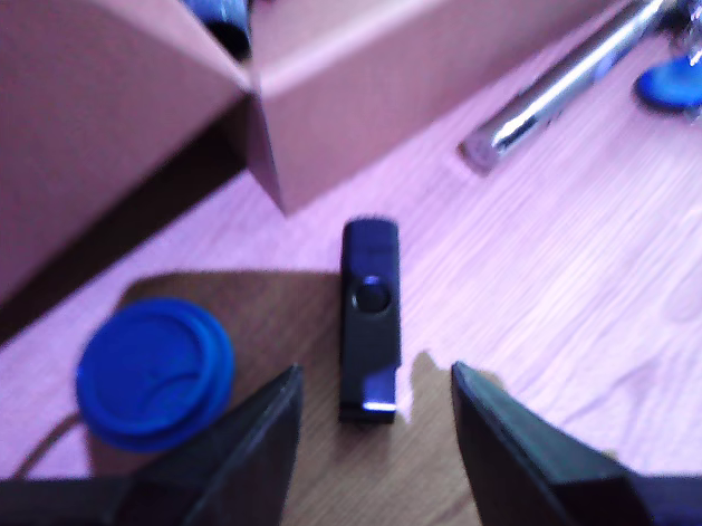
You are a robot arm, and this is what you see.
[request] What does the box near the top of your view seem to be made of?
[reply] It seems to be made of cardboard.
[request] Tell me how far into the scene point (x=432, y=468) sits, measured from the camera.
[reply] roughly 15.4 centimetres
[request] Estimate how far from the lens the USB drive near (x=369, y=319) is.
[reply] roughly 16.0 centimetres
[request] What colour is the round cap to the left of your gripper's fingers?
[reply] The round cap is blue.
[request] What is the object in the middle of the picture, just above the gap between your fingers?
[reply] It looks like a USB flash drive with a swivel cover.
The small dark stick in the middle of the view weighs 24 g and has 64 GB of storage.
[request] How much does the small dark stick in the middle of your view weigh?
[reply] 24 g
